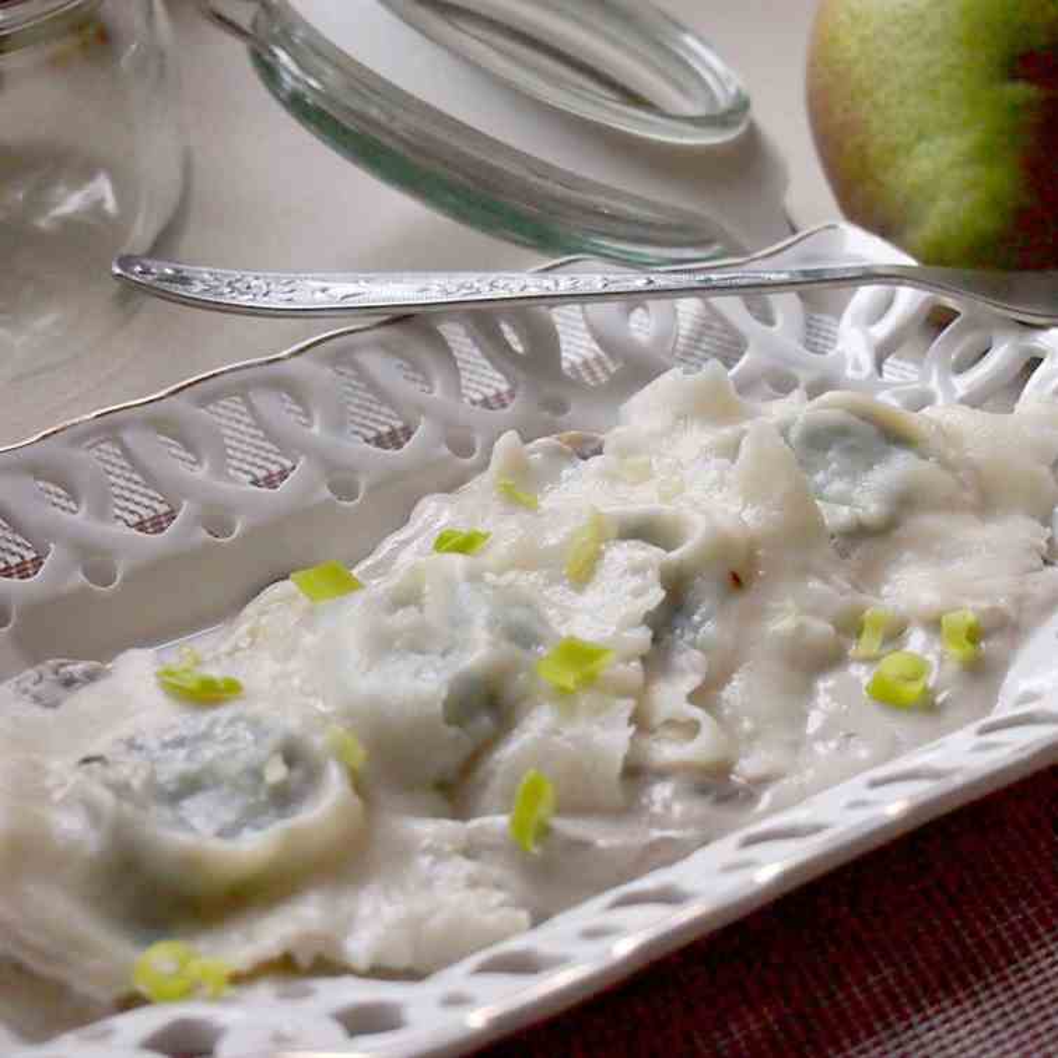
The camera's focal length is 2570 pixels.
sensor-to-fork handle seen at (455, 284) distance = 40.7 centimeters.
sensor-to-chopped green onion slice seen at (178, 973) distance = 30.3 centimeters.
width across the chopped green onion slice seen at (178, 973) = 0.7 centimeters.
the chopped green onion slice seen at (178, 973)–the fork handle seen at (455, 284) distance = 14.2 centimeters.
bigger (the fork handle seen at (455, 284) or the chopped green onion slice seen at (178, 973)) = The fork handle.
